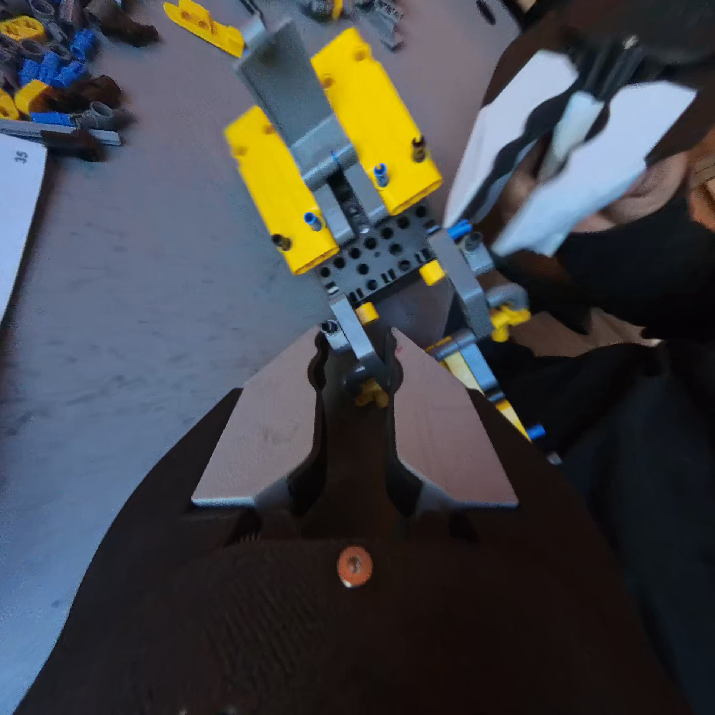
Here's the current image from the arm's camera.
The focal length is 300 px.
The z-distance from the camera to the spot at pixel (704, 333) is 10.3 in.
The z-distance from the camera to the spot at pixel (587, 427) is 7.6 in.
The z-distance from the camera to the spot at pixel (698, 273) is 10.0 in.
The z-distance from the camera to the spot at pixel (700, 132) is 4.4 in.
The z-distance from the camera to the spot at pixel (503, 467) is 2.8 in.
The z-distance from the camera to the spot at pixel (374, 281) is 5.2 in.
